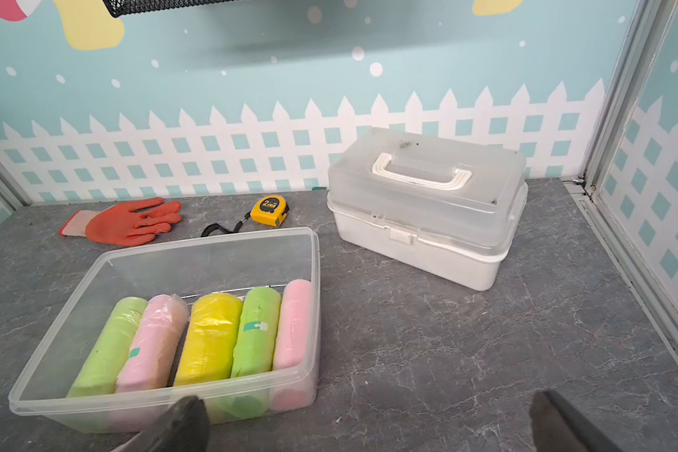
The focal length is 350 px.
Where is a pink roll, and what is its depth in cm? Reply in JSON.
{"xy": [144, 373], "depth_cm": 39.0}
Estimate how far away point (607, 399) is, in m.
0.37
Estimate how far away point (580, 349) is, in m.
0.41
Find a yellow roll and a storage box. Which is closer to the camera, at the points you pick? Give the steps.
Yellow roll: at (210, 344), depth ≈ 40.5 cm
Storage box: at (237, 262), depth ≈ 49.6 cm
Compare the depths: 40.5 < 49.6
Closer to the camera: yellow roll
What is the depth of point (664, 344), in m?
0.43
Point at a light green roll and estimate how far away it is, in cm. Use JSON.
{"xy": [110, 352], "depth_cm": 40.5}
